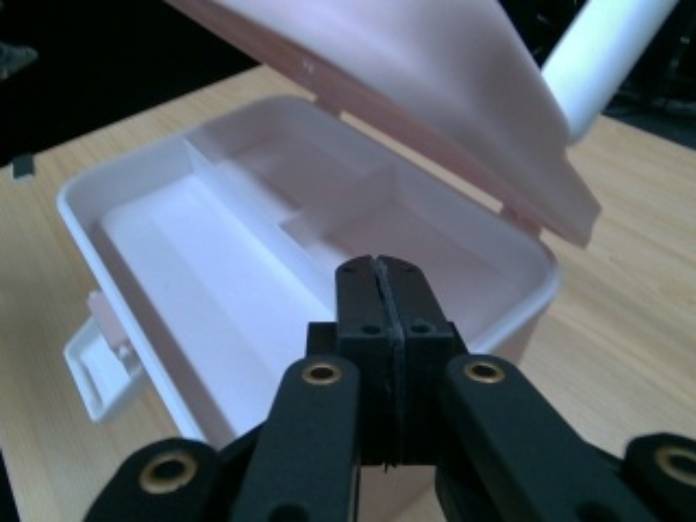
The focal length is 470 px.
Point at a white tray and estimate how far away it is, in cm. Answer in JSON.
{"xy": [203, 251], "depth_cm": 24.7}
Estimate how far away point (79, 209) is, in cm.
25.3
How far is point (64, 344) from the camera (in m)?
0.34
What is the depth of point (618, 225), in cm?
39.0
